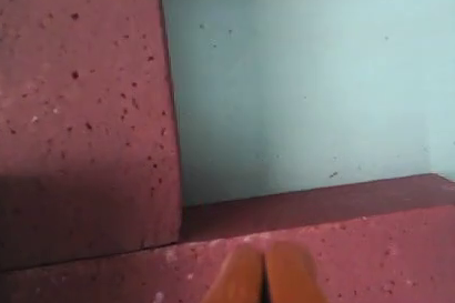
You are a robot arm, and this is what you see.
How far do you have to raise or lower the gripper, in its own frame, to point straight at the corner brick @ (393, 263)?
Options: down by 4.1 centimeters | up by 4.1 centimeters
down by 4.1 centimeters

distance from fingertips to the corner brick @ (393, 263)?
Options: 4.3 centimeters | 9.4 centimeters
9.4 centimeters

